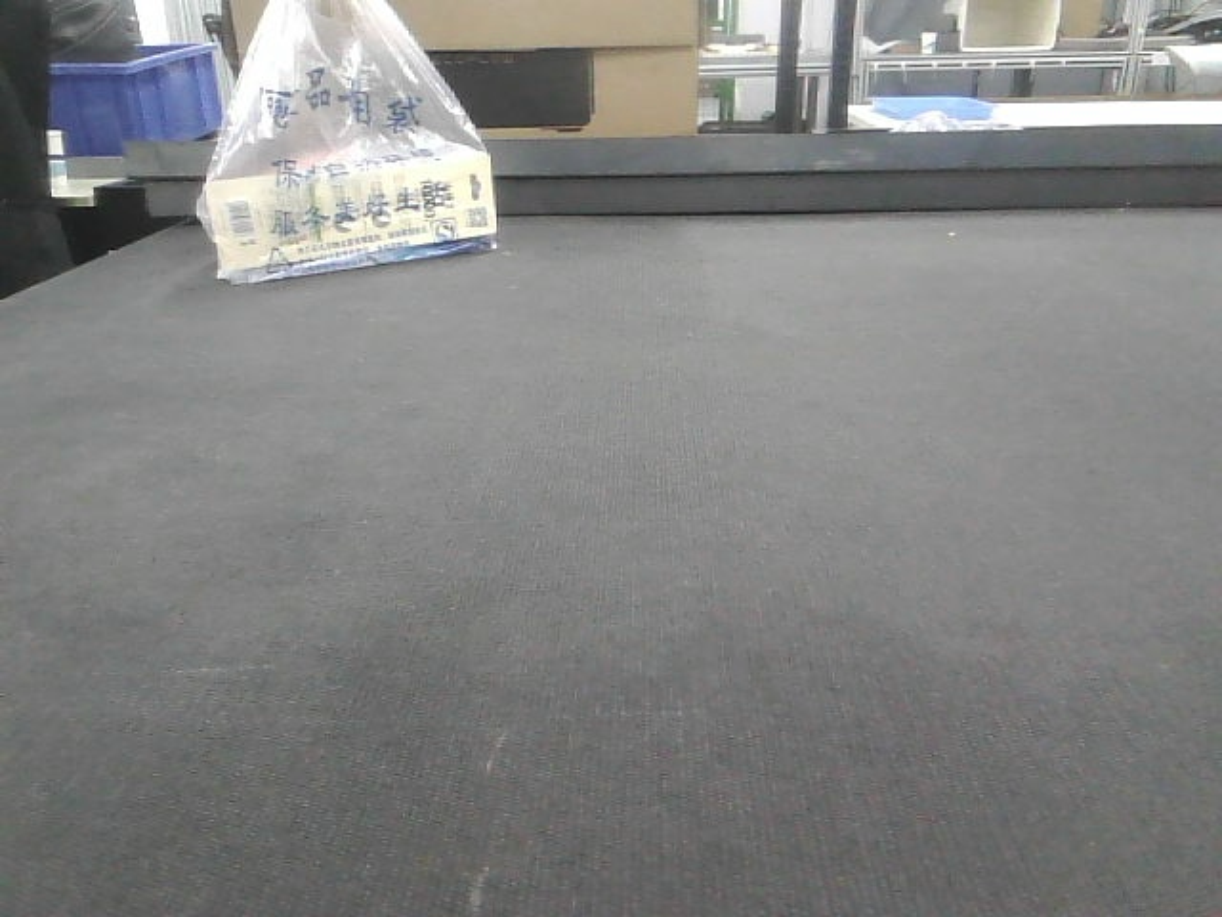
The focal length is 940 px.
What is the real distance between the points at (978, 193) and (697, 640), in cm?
82.4
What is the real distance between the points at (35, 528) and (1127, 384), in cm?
55.2
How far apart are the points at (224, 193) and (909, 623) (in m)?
0.649
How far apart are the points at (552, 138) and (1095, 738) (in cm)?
87.4
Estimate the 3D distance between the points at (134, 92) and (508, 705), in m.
1.729
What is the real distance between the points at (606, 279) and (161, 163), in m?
0.563
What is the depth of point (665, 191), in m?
0.990
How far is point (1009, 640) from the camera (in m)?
0.314
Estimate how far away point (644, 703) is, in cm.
28.7
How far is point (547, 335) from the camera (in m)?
0.629
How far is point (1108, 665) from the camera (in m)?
0.300
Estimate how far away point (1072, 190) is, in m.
0.960
